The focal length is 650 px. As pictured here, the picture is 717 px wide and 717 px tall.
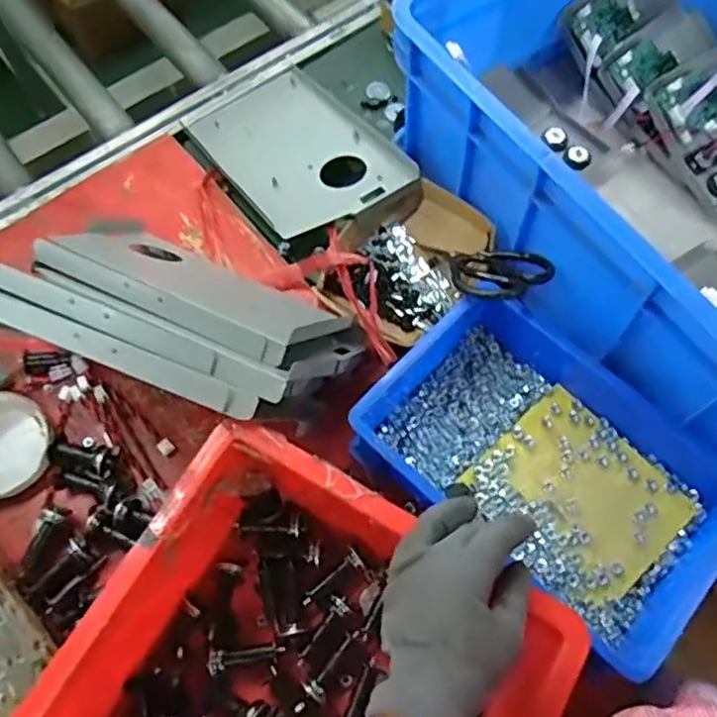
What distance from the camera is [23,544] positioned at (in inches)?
23.85

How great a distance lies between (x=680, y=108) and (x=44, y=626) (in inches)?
31.43

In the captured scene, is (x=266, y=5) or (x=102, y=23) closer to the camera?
(x=266, y=5)

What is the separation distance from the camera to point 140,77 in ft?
4.016

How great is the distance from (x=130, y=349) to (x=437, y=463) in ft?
0.951

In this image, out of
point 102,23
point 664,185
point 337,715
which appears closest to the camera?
point 337,715

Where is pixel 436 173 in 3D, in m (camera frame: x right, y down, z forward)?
(0.086, -0.203, 0.715)

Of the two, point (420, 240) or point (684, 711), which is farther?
point (420, 240)

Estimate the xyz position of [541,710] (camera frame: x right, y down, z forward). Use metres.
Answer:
(0.123, 0.238, 0.439)

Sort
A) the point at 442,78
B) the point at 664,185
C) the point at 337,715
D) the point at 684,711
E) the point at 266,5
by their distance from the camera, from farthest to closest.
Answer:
1. the point at 266,5
2. the point at 664,185
3. the point at 442,78
4. the point at 337,715
5. the point at 684,711

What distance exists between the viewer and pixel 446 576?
38.8 centimetres

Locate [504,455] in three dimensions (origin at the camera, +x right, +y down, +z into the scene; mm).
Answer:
(136, 90, 603)

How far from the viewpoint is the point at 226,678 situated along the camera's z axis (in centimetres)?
55.4

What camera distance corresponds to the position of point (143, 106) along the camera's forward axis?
1.100 metres

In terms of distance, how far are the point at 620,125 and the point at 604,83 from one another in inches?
1.95

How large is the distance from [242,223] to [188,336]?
26.7 centimetres

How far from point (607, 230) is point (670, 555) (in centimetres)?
29.3

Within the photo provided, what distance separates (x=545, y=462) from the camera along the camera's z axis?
600 mm

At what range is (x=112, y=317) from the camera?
51.9 centimetres

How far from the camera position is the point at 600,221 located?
20.00 inches

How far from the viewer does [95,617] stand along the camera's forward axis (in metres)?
0.451

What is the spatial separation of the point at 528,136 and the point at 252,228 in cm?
33.2
